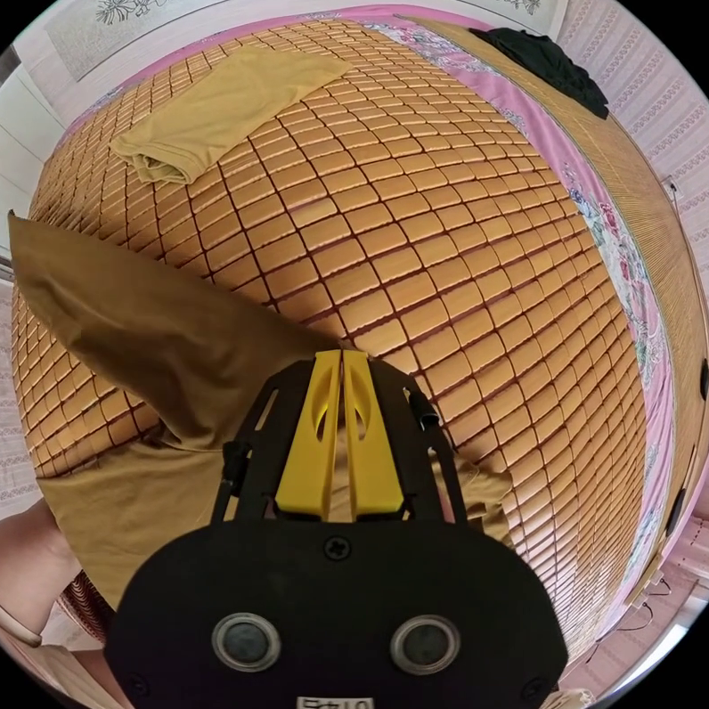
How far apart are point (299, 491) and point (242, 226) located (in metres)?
0.20

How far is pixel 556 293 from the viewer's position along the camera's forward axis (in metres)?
0.19

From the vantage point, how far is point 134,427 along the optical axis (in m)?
0.16

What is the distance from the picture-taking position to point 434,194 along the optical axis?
19.3 centimetres

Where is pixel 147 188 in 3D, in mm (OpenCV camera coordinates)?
(-225, -184, 178)

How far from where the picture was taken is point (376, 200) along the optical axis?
18.9 centimetres

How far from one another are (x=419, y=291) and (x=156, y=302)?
0.701ft

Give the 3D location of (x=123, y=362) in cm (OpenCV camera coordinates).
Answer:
(-19.6, 0.7, 15.6)

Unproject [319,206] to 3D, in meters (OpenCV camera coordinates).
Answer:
(-0.028, -0.123, 0.184)

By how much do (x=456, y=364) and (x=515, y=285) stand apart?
0.10 metres

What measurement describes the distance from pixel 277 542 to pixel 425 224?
222 millimetres

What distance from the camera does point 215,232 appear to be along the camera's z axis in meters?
0.18

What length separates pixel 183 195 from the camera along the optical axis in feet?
0.59

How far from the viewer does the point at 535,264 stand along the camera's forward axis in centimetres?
19.3

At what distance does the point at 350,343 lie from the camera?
0.18 metres

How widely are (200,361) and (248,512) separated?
15.1cm

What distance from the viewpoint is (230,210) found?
0.589ft

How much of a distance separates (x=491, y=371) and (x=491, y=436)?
0.170 ft
